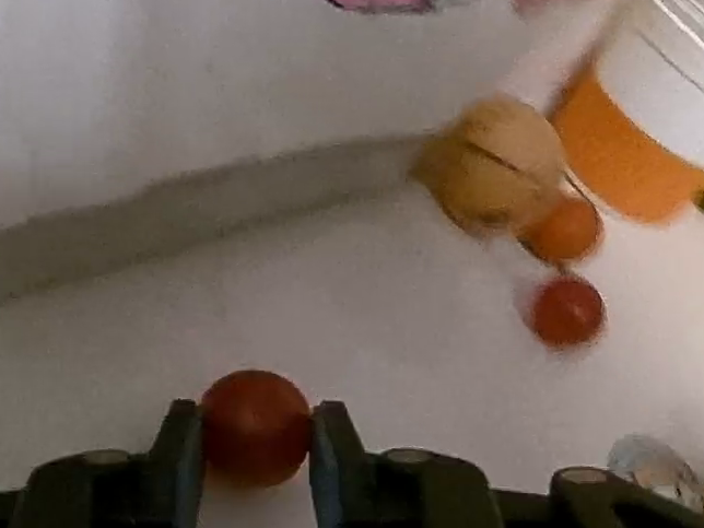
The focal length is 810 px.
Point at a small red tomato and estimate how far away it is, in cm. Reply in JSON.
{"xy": [255, 419], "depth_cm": 15.5}
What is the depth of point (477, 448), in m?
0.212
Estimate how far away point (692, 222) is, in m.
0.390
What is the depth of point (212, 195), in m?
0.215
